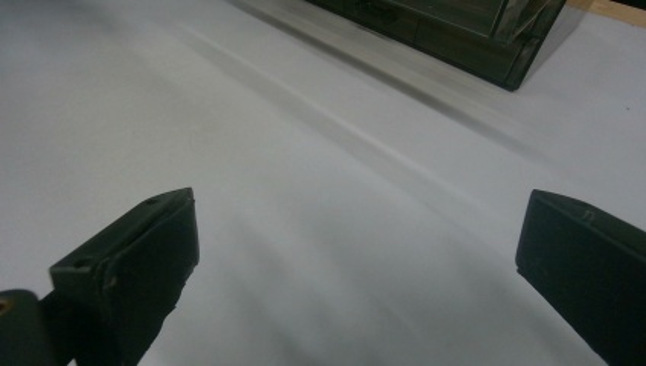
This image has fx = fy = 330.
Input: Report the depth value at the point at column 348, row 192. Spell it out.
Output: One hundred sixty-nine millimetres
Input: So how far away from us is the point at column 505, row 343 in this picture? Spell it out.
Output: One hundred twenty-five millimetres
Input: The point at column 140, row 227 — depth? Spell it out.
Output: Sixty-six millimetres
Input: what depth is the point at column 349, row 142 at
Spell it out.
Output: One hundred ninety-one millimetres
